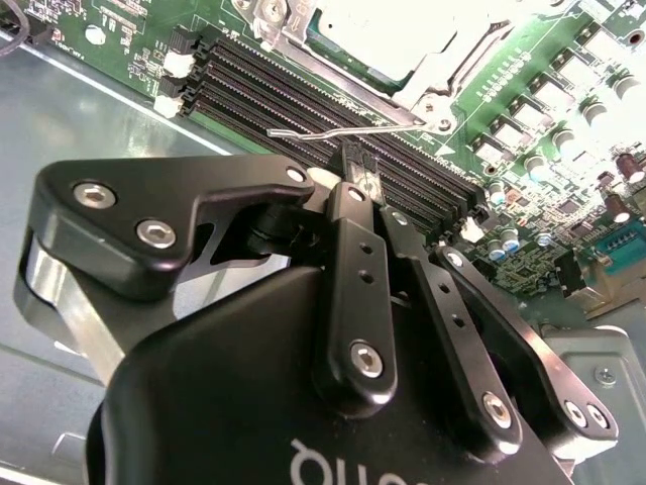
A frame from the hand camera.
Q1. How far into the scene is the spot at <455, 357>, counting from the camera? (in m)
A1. 0.081 meters

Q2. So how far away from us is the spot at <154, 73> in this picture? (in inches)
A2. 7.1 inches

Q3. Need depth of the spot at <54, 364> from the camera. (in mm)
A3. 112 millimeters

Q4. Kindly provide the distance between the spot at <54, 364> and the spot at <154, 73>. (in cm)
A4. 13.0 centimeters

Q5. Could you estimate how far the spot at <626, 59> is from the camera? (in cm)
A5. 14.3 centimeters

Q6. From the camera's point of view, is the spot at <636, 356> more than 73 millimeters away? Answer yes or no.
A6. Yes

